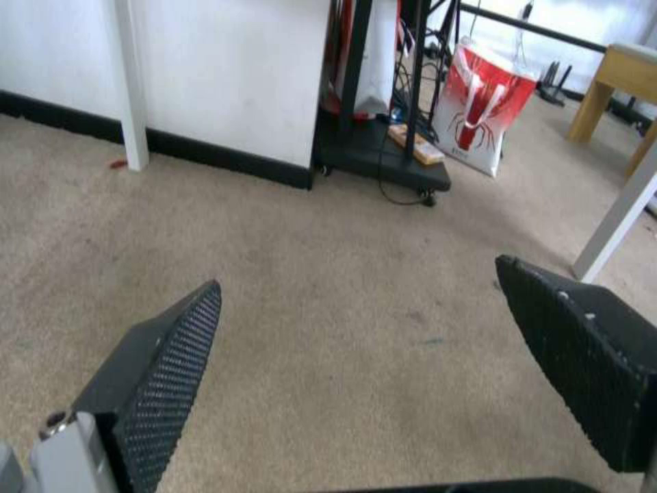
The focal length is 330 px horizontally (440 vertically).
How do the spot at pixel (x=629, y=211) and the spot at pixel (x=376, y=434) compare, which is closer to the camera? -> The spot at pixel (x=376, y=434) is in front.
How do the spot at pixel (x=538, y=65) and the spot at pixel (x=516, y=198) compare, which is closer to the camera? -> The spot at pixel (x=516, y=198) is closer to the camera.
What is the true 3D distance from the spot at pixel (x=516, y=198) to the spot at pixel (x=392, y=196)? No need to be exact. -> My estimate is 52 centimeters.
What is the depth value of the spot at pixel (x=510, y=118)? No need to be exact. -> About 117 centimeters.
